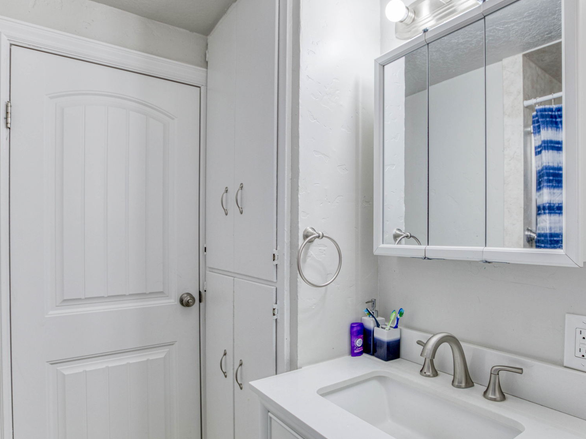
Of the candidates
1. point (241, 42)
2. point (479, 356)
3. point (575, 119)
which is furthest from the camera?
point (241, 42)

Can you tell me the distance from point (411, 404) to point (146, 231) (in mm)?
1251

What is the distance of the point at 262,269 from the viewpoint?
128 cm

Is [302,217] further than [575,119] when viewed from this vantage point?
Yes

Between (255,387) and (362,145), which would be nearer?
(255,387)

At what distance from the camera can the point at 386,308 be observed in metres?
1.31

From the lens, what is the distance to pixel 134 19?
5.68 feet

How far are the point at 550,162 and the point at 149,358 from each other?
163 centimetres

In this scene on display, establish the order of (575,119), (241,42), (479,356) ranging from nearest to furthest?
(575,119)
(479,356)
(241,42)

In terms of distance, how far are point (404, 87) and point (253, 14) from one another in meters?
0.61

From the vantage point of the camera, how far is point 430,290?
116cm

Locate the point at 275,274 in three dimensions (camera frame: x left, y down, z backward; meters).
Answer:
(0.05, 0.18, -1.22)

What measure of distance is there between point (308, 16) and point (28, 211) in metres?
1.21

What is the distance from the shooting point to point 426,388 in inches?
38.0

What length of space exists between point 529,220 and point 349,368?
645mm

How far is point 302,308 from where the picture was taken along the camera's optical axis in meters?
1.16

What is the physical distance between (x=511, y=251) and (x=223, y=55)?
4.39 ft

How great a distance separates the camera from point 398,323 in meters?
1.24

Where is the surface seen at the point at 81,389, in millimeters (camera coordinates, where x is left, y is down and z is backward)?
(818, 670, -1557)

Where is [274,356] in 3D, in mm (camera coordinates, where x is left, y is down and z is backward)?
(55, 430, -1197)

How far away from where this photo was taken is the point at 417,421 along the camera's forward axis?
0.96 metres

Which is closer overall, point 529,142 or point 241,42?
point 529,142

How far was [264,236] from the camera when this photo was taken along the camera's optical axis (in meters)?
1.27
